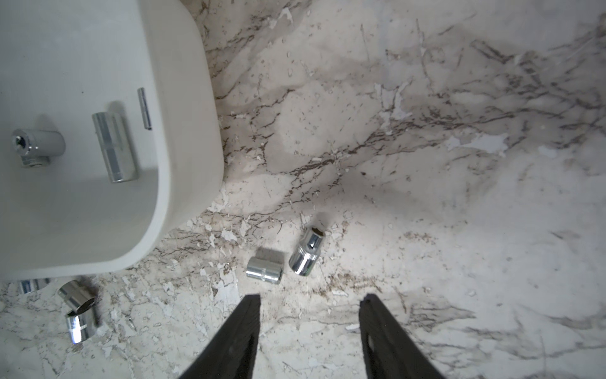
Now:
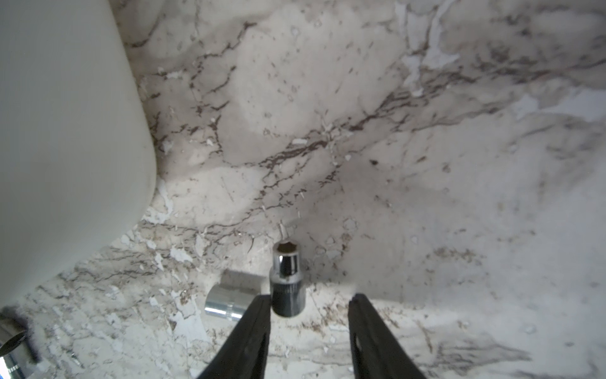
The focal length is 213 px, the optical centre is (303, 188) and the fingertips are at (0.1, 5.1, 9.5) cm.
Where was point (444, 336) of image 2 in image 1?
[414, 299]
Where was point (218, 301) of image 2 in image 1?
[256, 267]
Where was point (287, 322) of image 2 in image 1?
[301, 288]
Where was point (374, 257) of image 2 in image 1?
[364, 238]
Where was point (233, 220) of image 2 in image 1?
[269, 210]
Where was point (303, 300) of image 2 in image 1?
[314, 270]
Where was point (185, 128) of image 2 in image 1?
[243, 148]
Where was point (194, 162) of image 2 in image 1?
[246, 170]
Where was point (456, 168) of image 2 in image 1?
[414, 178]
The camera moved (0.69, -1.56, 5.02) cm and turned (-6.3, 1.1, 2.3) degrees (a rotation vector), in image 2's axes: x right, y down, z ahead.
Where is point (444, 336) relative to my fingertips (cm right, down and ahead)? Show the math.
Same point in image 1: (414, 299)
Lens distortion: small
Corrected for the turn = (414, 299) rotated by (6.3, -1.1, -2.3) degrees = (407, 266)
Disparity in y = 266 − 336 = -70 px
Pixels from centre = 266 − 188 = 78 px
Depth = (focal length × move down − pixels from centre × move ahead) / disparity = (213 × (-1.56) − 78 × 5.02) / (-70) = (-332.28 − 391.56) / (-70) = -723.84 / (-70) = 10.3 cm
Right of the camera ≈ 6.8 cm
Down from the camera ≈ 6.7 cm
Offset = (right, down, depth) − fingertips = (6.8, 6.7, 10.3) − (0.1, 5.1, 9.5) = (6.7, 1.6, 0.8) cm
Is that point where the fingertips would close? no
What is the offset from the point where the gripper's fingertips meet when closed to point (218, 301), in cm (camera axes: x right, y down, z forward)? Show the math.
Same point in image 1: (256, 267)
Lens distortion: small
Corrected for the turn = (256, 267) rotated by (6.3, -1.1, -2.3) degrees = (256, 243)
Disparity in y = 243 − 301 = -58 px
Pixels from centre = 243 − 188 = 55 px
Depth = (focal length × move down − pixels from centre × move ahead) / disparity = (213 × (-1.56) − 55 × 5.02) / (-58) = (-332.28 − 276.1) / (-58) = -608.38 / (-58) = 10.5 cm
Right of the camera ≈ -4.2 cm
Down from the camera ≈ 5.2 cm
Offset = (right, down, depth) − fingertips = (-4.2, 5.2, 10.5) − (0.1, 5.1, 9.5) = (-4.3, 0.1, 1.0) cm
Is that point where the fingertips would close? maybe
